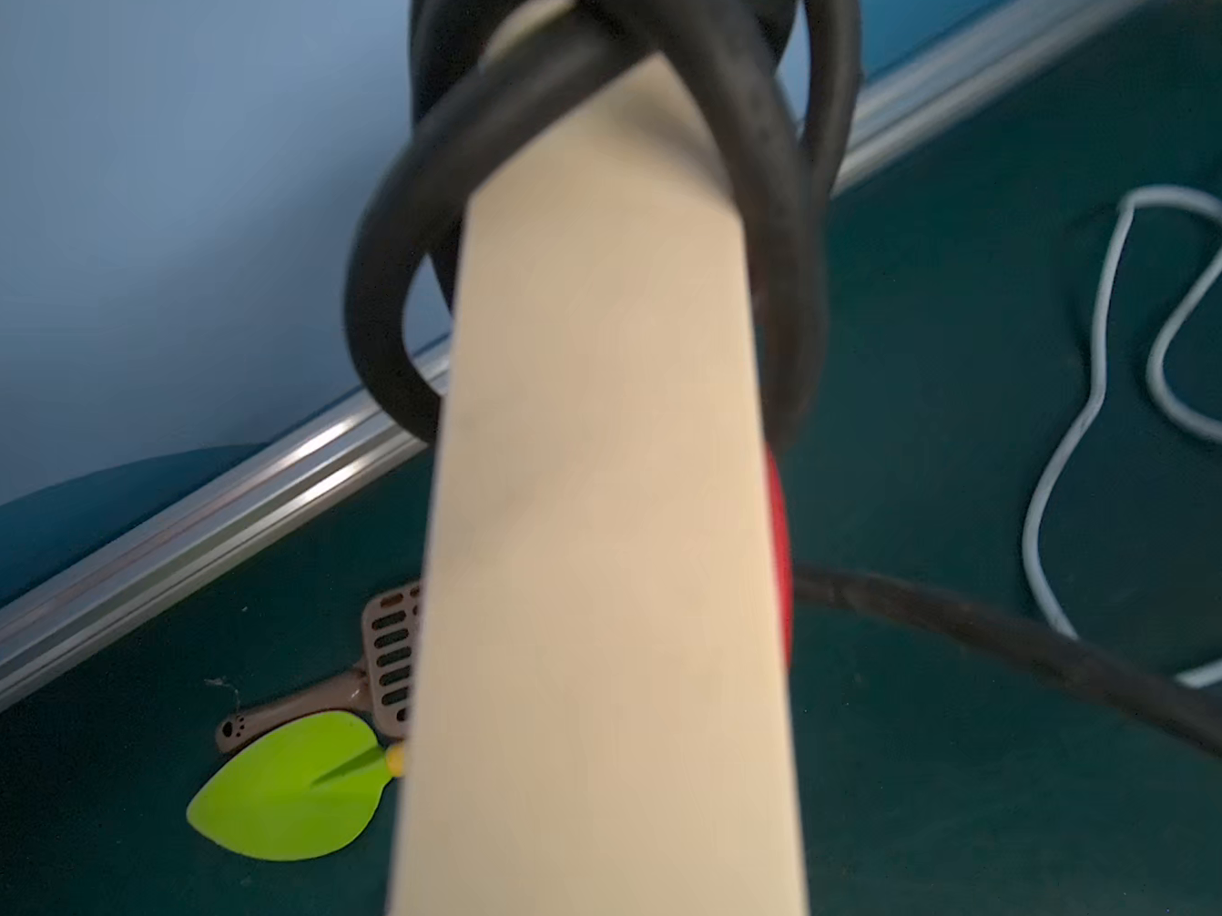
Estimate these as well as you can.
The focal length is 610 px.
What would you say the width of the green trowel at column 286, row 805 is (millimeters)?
Edge to edge, the green trowel at column 286, row 805 spans 78 millimeters.
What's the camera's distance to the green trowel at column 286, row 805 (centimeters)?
The green trowel at column 286, row 805 lies at roughly 31.9 centimeters from the camera.
